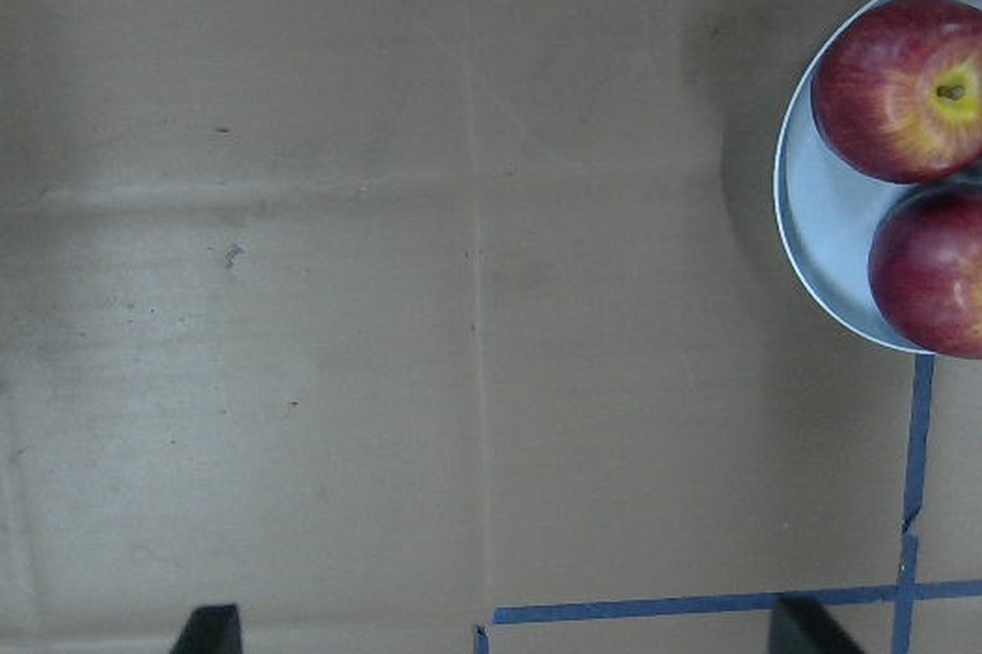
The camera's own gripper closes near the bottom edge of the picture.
[INFO] tool tip to the apple at pixel 919,81 along axis: 203 millimeters.
[INFO] the plate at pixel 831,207 horizontal offset from tool tip: 178 millimeters to the right.
[INFO] Camera frame vertical offset sign from the gripper axis for the plate: Up.
